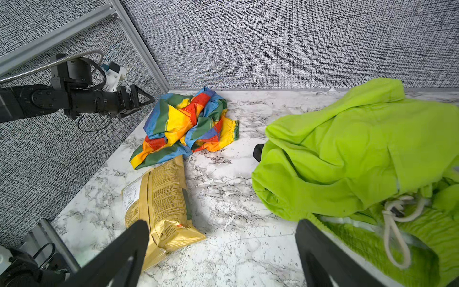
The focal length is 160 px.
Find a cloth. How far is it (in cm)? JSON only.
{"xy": [188, 126], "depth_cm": 51.7}
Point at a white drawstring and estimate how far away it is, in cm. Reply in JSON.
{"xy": [397, 203], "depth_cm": 21.6}
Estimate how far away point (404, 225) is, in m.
0.203
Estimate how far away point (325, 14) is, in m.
0.431
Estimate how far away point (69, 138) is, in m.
0.626
